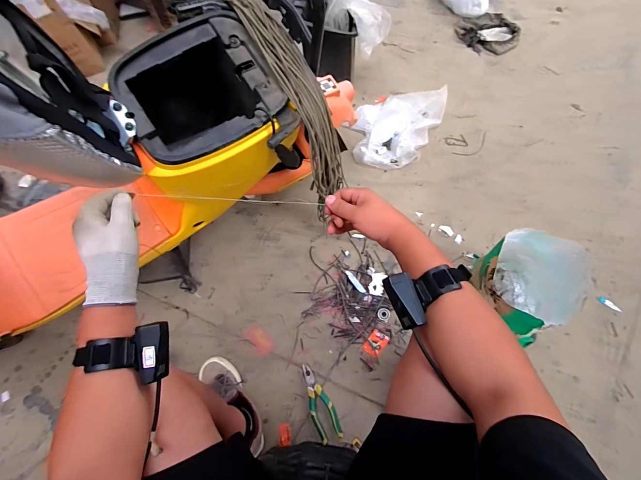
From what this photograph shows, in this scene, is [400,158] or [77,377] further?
[400,158]

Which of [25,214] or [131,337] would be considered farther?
[25,214]

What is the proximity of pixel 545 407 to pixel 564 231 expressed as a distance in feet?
3.060

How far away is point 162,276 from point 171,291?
5.4 cm

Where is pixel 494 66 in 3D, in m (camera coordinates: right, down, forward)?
(0.790, -0.788, 1.442)

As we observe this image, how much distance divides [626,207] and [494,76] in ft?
2.456

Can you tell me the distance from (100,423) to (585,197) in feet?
4.652

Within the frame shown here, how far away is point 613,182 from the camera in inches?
43.66

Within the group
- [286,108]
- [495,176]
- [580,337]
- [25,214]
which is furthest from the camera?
[495,176]

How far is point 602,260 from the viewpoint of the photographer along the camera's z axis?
988 millimetres

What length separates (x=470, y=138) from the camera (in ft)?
4.119

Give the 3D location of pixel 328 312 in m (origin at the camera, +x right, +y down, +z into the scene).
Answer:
(0.026, 0.219, 0.959)

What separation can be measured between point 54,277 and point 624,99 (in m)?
2.027

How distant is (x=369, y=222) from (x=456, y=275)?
0.134m

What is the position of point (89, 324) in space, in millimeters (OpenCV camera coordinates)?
(-274, 101, 378)

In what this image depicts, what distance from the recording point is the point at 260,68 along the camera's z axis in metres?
0.623

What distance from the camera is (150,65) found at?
609mm

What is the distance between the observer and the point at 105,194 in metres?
0.432

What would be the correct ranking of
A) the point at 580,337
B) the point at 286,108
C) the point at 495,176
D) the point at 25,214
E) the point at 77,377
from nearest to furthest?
the point at 77,377, the point at 286,108, the point at 25,214, the point at 580,337, the point at 495,176

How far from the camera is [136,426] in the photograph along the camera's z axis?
0.373 meters

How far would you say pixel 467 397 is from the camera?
1.173 feet

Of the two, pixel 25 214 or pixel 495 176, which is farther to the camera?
pixel 495 176

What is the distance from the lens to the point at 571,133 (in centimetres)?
124.1
